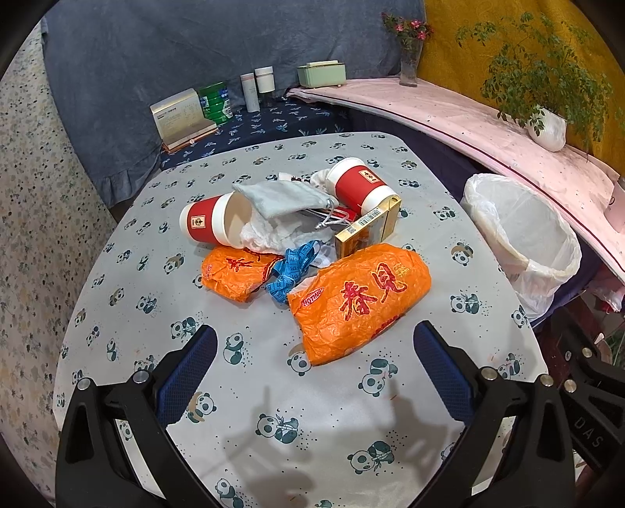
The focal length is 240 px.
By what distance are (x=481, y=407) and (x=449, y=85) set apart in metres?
1.42

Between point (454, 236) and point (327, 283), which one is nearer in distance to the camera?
point (327, 283)

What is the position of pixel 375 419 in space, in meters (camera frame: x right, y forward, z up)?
(0.051, 0.159, -0.137)

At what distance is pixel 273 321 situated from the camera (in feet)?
0.76

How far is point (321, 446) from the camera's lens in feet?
0.49

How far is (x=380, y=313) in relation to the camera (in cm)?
20.6

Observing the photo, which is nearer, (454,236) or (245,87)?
(454,236)

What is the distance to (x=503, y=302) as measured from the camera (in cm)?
20.6

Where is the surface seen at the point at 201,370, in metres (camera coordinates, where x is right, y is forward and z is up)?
(-0.049, 0.089, -0.051)

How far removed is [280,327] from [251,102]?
41.39 inches

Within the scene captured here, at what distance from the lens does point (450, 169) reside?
621mm

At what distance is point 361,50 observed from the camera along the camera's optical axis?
0.91 m

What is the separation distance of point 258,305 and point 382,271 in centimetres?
13.2

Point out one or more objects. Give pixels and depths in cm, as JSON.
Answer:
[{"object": "blue tape", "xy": [291, 269], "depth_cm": 24.0}, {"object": "small orange bag", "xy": [234, 270], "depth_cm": 24.9}, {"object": "grey pouch", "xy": [284, 197], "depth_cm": 23.3}, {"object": "large orange bag", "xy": [360, 298], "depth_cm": 21.1}, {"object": "panda-print tablecloth", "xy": [272, 410], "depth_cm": 17.2}, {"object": "gold box", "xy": [369, 226], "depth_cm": 23.8}]

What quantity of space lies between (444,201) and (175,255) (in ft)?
1.36

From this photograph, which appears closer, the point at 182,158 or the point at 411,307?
the point at 411,307

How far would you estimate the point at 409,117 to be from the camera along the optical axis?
529 millimetres

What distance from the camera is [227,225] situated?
9.59 inches
